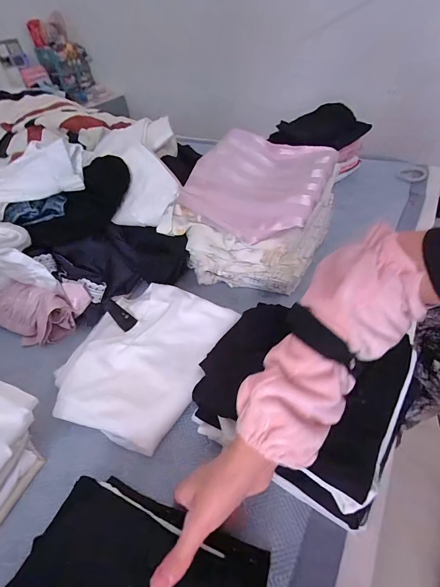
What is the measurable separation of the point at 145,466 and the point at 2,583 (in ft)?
0.568

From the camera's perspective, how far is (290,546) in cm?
33.3

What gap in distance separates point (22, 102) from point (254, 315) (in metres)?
1.325

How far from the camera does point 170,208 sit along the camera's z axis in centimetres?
58.6

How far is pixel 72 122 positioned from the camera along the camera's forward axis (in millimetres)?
1133

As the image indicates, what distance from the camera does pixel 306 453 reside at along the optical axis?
257 mm

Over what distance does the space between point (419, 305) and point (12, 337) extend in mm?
632

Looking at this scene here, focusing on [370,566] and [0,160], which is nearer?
[370,566]

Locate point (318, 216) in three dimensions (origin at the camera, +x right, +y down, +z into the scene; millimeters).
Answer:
(196, -153, 621)

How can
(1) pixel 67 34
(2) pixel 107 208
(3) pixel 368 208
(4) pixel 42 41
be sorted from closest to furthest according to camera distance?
(2) pixel 107 208, (3) pixel 368 208, (4) pixel 42 41, (1) pixel 67 34

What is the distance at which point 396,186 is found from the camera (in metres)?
0.897

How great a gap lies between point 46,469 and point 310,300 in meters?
0.412

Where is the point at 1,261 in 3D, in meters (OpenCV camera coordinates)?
(-0.377, -0.055, 0.535)

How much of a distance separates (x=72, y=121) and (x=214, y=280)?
0.935 meters

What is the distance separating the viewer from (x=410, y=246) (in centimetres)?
26.4

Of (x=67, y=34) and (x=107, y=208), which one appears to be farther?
(x=67, y=34)

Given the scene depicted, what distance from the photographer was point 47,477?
41.0cm

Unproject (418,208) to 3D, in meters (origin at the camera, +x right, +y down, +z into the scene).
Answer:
(0.502, -0.216, 0.785)

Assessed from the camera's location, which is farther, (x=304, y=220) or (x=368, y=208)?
(x=368, y=208)

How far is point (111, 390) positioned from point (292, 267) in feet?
1.160

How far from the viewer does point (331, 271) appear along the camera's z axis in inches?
11.35

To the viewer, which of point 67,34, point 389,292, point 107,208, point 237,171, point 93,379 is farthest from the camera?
point 67,34

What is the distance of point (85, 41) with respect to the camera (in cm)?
202.5
